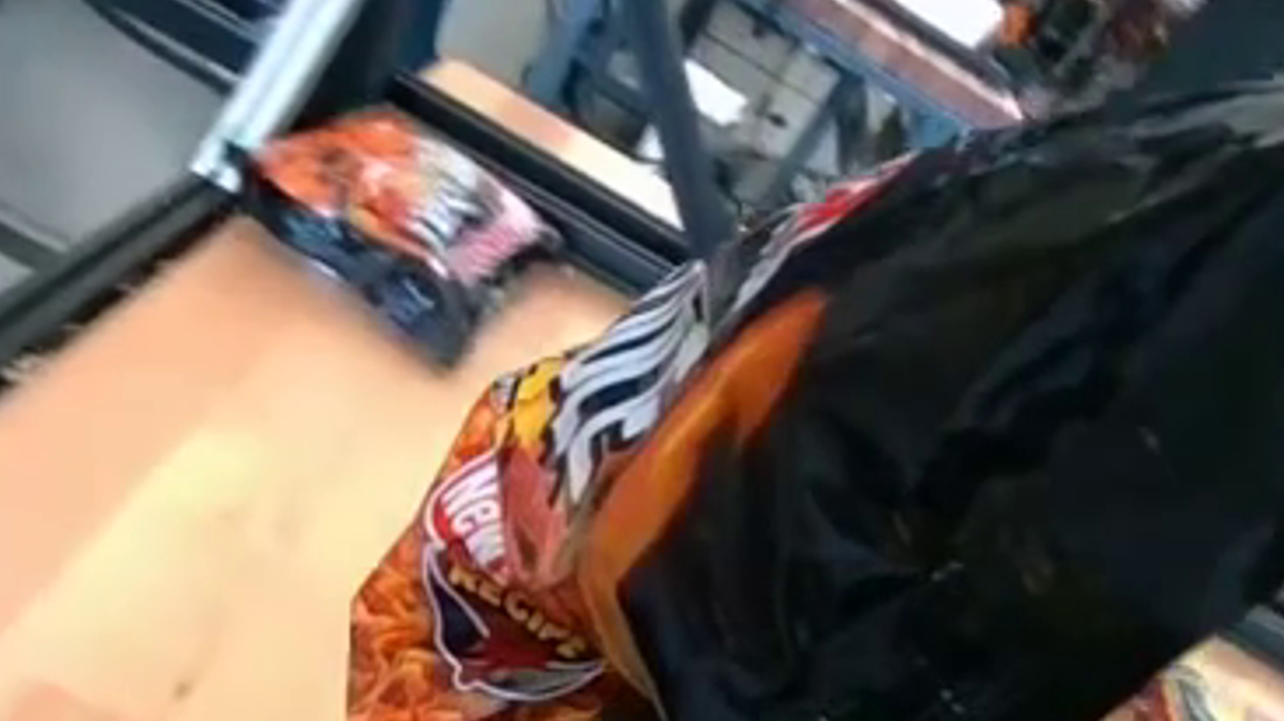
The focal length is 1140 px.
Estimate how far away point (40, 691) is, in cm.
27.5
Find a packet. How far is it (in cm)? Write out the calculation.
Pixel: (372, 194)
Endpoints: (296, 135), (498, 296)
Span in pixels = √((498 - 296)² + (296 - 135)²) = 258 px
Physical span ≈ 10.6 cm
Depth = focal length × physical span / span in pixels = 1140 × 10.6 / 258 = 46.8 cm
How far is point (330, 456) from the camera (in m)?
0.389
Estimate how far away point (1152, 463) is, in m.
0.062
